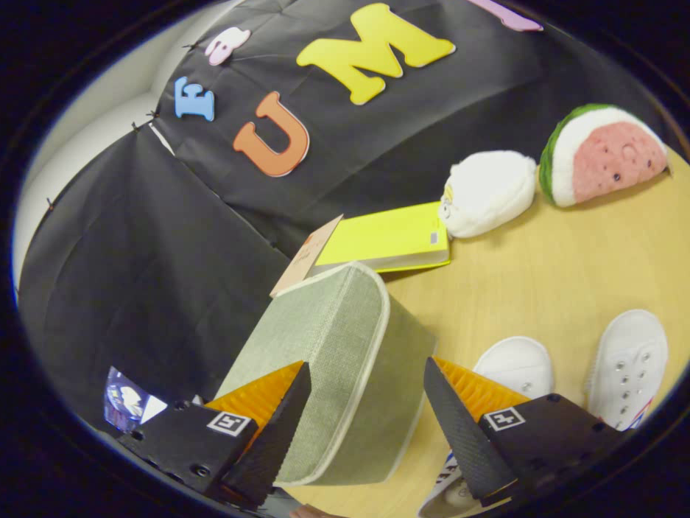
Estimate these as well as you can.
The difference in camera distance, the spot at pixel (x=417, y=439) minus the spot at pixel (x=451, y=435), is 9.7 centimetres.
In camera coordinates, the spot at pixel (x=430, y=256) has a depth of 38.1 centimetres.
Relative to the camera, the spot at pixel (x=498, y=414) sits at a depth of 5.5 centimetres.
